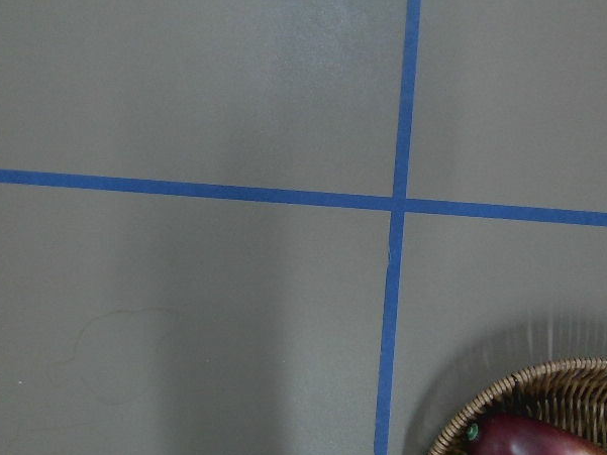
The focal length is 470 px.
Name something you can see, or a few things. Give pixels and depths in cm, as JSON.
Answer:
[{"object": "dark red fruit", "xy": [521, 446], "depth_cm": 28.1}]

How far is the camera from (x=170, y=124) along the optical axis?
346 mm

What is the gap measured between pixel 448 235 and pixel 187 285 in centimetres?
19.5

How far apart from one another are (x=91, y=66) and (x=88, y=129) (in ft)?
0.155

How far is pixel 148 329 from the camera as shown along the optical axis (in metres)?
0.345

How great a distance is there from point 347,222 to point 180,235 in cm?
12.4

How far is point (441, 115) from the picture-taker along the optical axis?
1.113ft

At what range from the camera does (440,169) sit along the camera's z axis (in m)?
0.339

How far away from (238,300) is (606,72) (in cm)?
31.5

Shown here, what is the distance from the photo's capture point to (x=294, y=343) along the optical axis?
0.342 meters

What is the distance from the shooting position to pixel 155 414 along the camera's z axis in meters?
0.344

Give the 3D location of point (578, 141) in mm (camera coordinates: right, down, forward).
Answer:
(200, -62, 336)

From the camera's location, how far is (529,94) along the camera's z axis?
0.337 m

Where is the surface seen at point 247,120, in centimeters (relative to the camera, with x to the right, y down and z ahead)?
(-4.1, -7.9, 34.4)

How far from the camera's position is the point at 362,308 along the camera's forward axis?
340 mm
